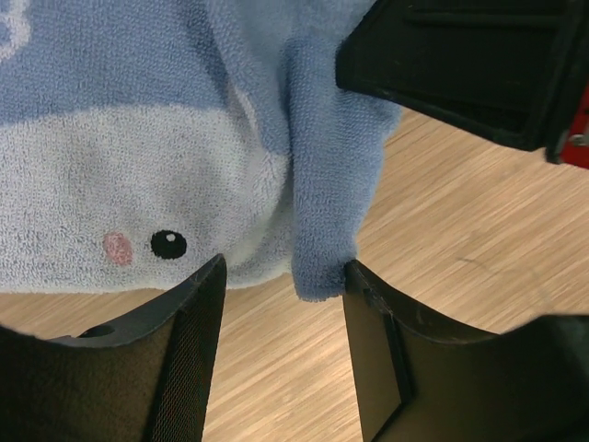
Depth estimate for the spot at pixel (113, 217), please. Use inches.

~5.3 inches

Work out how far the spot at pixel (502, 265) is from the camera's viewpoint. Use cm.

~20.9 centimetres

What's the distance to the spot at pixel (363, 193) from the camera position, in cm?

~14.0 centimetres

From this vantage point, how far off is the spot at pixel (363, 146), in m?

~0.135 metres

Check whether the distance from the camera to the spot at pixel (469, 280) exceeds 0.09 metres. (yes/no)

yes

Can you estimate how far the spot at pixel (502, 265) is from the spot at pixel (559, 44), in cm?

~17.4 centimetres

